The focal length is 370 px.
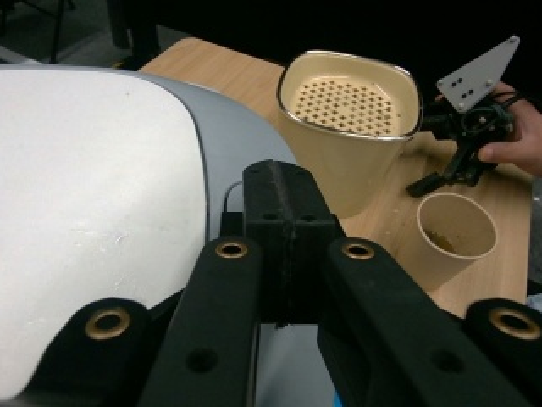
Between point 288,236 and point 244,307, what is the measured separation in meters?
0.03

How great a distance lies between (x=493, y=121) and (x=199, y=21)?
34.88 inches

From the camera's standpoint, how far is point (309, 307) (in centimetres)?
9.0

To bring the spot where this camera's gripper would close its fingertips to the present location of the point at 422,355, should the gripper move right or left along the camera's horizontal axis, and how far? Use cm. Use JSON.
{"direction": "right", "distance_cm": 1.8}

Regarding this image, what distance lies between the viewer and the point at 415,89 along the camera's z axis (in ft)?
1.30

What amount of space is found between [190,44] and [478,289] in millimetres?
583

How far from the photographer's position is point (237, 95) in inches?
22.50

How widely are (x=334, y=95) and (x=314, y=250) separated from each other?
0.35 m

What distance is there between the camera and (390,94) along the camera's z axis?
41.7 cm

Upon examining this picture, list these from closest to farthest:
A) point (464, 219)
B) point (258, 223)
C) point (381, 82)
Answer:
point (258, 223) → point (464, 219) → point (381, 82)

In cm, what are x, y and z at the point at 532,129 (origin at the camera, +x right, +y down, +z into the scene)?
(28.3, -8.0, 41.3)

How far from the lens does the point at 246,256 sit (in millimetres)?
75

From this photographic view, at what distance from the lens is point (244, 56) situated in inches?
25.45

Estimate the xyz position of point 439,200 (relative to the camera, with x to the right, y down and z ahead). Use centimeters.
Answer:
(16.4, -0.2, 36.8)

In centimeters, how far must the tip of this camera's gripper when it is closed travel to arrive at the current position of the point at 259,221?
2.8

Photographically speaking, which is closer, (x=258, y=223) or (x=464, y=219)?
(x=258, y=223)

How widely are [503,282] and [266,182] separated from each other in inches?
15.80

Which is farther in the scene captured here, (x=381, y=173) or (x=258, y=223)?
(x=381, y=173)

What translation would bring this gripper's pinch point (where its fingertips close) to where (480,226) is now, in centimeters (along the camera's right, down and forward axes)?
(19.5, 2.0, 24.8)

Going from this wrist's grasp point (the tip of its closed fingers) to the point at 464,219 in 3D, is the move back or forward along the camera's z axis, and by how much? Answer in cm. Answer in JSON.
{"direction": "forward", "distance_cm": 26.1}

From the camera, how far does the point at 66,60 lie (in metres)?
1.68

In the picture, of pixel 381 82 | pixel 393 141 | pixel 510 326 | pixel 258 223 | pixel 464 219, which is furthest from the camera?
pixel 381 82

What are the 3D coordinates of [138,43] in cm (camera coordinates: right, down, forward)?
(-50.3, -60.5, 135.5)

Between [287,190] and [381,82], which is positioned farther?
[381,82]

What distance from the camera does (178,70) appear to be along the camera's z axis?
1.972 ft

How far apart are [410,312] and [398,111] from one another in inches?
14.80

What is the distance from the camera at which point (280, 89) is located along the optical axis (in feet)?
1.22
